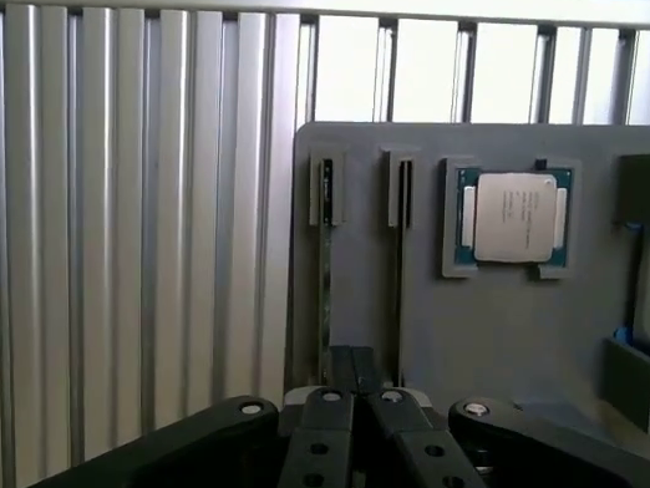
the square silver processor at (516, 219) distance from viewpoint (mm):
234
camera-to-ram at (326, 193) distance (mm):
227
viewer distance to the grey holder at (501, 341) (mm):
256
direct distance the slatted metal table at (103, 242)–the ram at (326, 193) (mm):
125
straight-line distance the spot at (85, 438) to the grey holder at (501, 341) (mm):
235
the slatted metal table at (103, 242) depth from viewpoint (mm):
259
